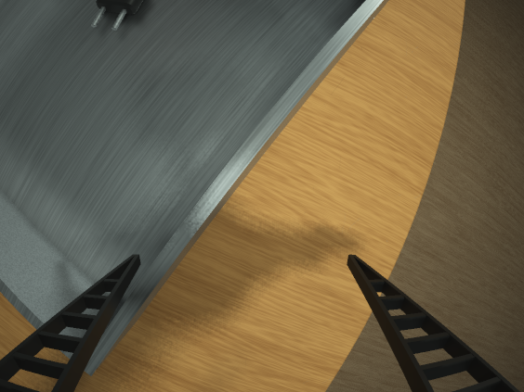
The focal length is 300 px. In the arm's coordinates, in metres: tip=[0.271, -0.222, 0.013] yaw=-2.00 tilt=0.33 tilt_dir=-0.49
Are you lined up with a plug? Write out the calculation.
Plug: pixel (116, 8)
Going straight down, the gripper lands at: (242, 247)
Error right in the image ~ -0.093 m
Error up in the image ~ 0.175 m
Image right, in the arm's axes = (cos(yaw), sin(yaw)) = (cos(-2.00), sin(-2.00)) = (-0.416, -0.909)
Image up, in the arm's axes = (-sin(yaw), cos(yaw)) = (0.909, -0.416)
Move = error right * image right + error up * image up = -0.093 * (-0.416, -0.909) + 0.175 * (0.909, -0.416) = (0.198, 0.012) m
New position = tip + move = (0.271, -0.222) + (0.198, 0.012) = (0.469, -0.210) m
Length of the move = sqrt(0.198**2 + 0.012**2) = 0.198 m
Lined up (within 0.02 m)? 0.198 >= 0.02, so no
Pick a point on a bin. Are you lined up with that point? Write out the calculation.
Bin: pixel (115, 133)
Going straight down, the gripper lands at: (242, 247)
Error right in the image ~ -0.085 m
Error up in the image ~ 0.077 m
Image right, in the arm's axes = (cos(yaw), sin(yaw)) = (cos(-2.00), sin(-2.00)) = (-0.416, -0.909)
Image up, in the arm's axes = (-sin(yaw), cos(yaw)) = (0.909, -0.416)
Move = error right * image right + error up * image up = -0.085 * (-0.416, -0.909) + 0.077 * (0.909, -0.416) = (0.105, 0.045) m
New position = tip + move = (0.271, -0.222) + (0.105, 0.045) = (0.376, -0.177) m
Length of the move = sqrt(0.105**2 + 0.045**2) = 0.114 m
Lined up (within 0.02 m)? 0.114 >= 0.02, so no
